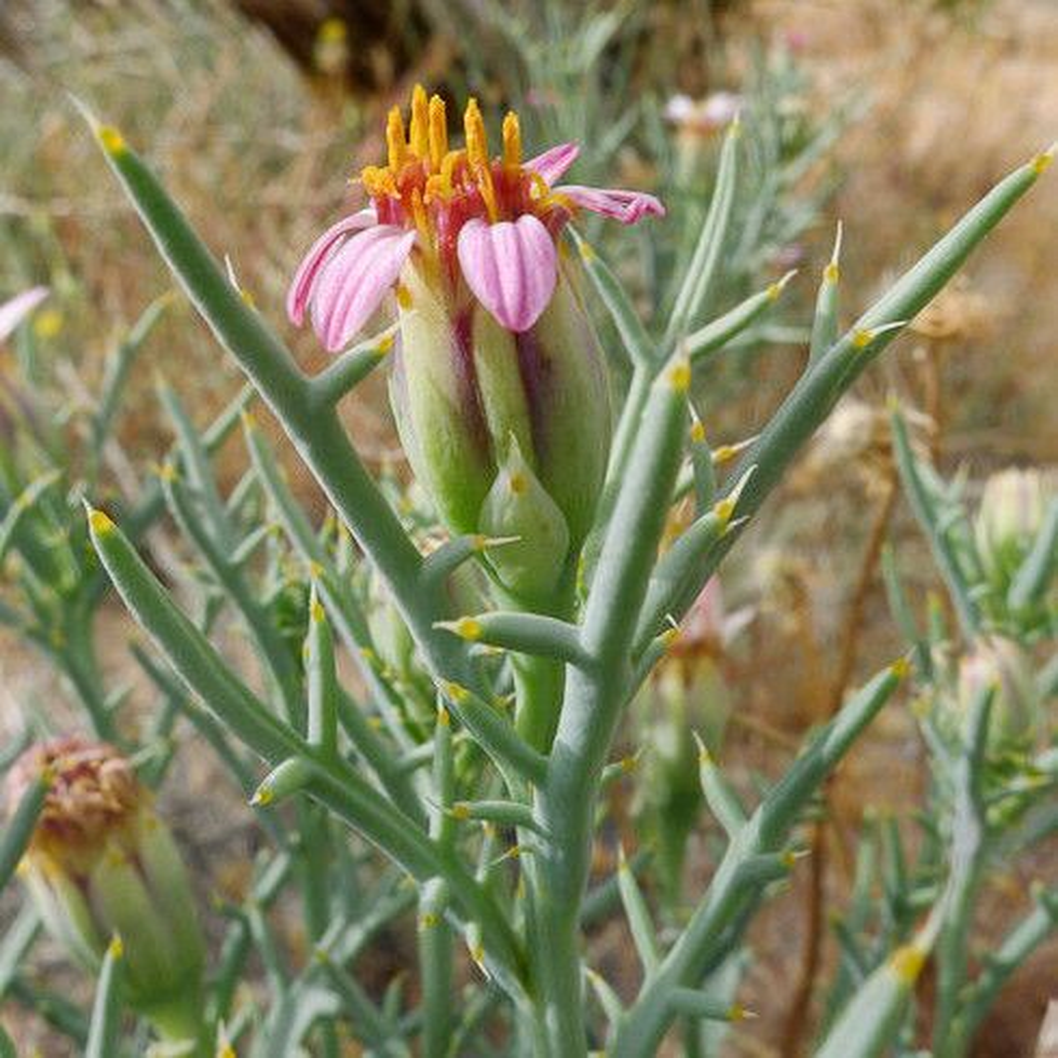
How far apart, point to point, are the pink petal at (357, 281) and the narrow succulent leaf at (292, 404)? around 1.0 centimeters
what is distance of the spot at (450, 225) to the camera around 11.3 centimeters
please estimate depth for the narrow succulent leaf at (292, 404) around 10.3 centimeters
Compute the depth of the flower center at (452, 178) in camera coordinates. around 11.5 centimeters
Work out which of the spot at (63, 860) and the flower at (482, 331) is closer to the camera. the flower at (482, 331)
